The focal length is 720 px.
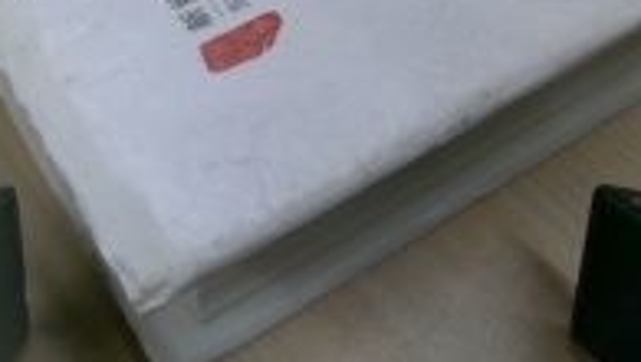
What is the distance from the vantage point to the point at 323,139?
0.248ft

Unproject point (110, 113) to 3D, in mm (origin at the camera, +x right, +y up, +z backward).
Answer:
(-23, 7, -75)

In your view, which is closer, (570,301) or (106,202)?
(106,202)

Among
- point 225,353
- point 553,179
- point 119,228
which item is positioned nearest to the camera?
point 119,228

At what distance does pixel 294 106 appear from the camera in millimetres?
77

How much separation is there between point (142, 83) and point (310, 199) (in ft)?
0.075

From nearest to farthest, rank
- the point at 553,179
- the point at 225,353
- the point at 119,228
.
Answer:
1. the point at 119,228
2. the point at 225,353
3. the point at 553,179

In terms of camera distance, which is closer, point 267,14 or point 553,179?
point 267,14

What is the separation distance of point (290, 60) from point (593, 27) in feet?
0.115

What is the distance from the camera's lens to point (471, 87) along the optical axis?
8.0 cm

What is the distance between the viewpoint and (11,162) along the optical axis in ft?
0.367

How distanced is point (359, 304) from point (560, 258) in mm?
32

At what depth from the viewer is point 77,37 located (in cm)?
8.0

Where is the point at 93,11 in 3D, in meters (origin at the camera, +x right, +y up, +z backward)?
(-0.027, 0.020, -0.082)

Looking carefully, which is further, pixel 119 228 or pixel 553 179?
pixel 553 179

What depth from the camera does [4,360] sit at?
87 millimetres

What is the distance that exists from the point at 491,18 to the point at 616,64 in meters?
0.041

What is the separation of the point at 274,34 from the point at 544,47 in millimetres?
30

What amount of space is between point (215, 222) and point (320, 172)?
1.2 centimetres

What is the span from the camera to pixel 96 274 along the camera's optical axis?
0.104 meters

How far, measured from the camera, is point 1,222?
0.079 meters

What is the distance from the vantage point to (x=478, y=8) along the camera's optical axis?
8.6 cm

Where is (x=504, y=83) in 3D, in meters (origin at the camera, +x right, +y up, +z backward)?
(0.020, 0.011, -0.081)
